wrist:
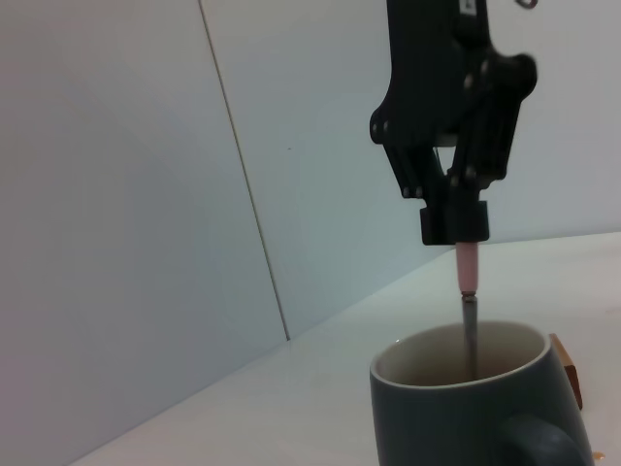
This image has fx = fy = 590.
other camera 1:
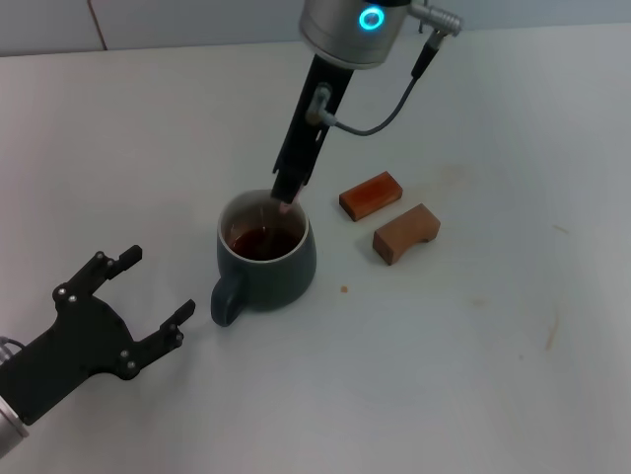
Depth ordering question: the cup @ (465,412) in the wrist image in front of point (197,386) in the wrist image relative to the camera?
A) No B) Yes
B

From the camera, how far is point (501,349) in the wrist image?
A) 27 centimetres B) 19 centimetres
A

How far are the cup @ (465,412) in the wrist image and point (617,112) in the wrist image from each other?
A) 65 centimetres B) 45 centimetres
A

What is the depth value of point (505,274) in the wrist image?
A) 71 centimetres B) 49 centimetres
A

